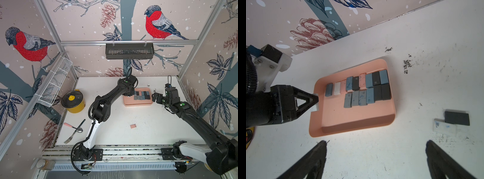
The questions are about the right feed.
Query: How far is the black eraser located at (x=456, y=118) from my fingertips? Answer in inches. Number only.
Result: 9.0
